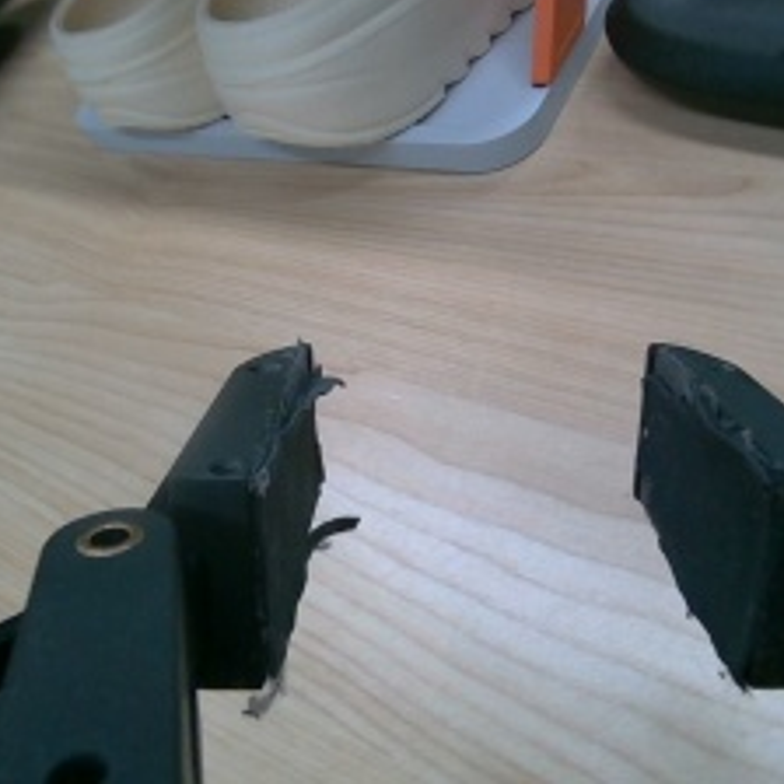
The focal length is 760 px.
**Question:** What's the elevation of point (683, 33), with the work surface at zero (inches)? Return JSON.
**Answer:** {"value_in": 1.0}

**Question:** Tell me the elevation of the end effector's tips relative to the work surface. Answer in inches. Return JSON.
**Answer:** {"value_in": 2.9}

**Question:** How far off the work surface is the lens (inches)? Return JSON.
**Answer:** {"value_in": 6.5}

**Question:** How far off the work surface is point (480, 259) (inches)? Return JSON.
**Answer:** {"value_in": 0.0}

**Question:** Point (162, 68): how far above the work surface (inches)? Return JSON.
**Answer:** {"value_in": 1.7}

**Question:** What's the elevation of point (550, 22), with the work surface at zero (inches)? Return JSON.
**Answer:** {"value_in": 1.2}

